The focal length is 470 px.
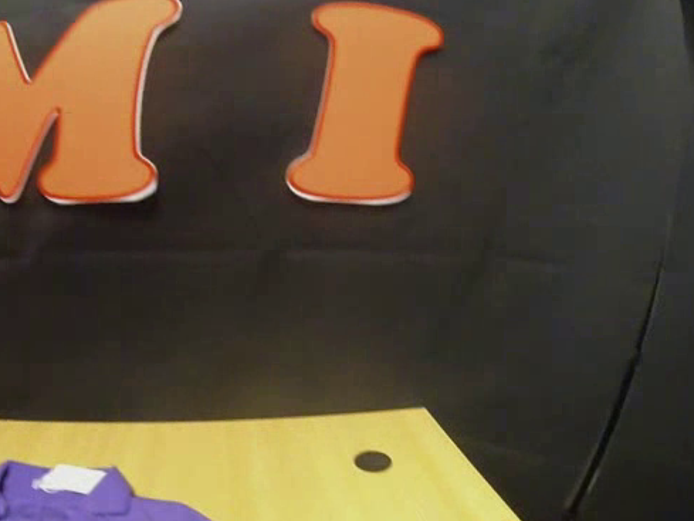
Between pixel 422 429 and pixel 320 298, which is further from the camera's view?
pixel 422 429

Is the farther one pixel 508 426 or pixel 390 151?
pixel 508 426

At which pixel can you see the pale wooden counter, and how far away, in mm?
(256,459), 565 mm

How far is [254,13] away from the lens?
446mm

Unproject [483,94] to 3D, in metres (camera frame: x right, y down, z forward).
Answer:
(0.168, -0.250, 0.538)

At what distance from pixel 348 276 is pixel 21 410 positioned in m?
0.578

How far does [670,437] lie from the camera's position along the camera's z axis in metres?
0.567

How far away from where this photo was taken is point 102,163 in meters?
0.466

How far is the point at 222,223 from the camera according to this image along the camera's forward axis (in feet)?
1.757

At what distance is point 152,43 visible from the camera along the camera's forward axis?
0.430 meters

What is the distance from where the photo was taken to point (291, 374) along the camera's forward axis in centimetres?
65.0

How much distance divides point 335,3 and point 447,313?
0.507m

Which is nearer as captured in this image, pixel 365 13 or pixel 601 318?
pixel 365 13

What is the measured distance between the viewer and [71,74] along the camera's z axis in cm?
41.6

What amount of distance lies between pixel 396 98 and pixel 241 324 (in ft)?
1.254

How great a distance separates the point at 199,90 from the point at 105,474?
0.534 m

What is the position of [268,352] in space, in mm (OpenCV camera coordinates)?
(-111, 145, 625)

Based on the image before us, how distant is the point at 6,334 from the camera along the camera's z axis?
51.0cm
